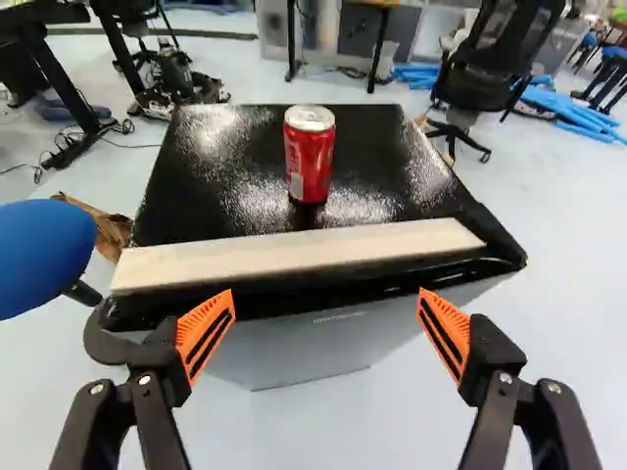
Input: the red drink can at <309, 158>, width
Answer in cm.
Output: 5.7 centimeters
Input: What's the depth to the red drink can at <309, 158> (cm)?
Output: 27.5 centimeters
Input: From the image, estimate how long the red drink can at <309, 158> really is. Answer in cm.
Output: 11.8 centimeters
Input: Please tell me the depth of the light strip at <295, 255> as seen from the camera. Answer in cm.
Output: 27.5 centimeters
